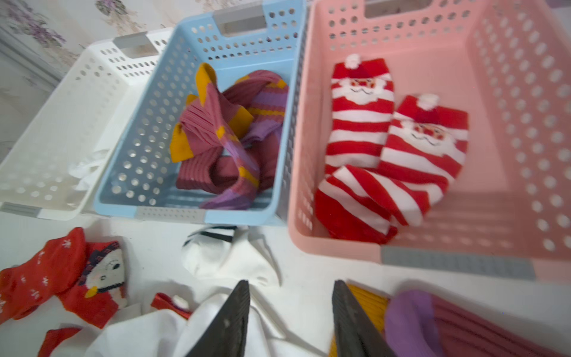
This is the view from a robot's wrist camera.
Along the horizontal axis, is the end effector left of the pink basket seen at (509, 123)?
yes

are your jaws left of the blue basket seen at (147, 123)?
no

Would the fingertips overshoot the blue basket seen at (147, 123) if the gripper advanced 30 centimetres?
yes

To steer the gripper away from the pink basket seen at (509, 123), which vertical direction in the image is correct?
down

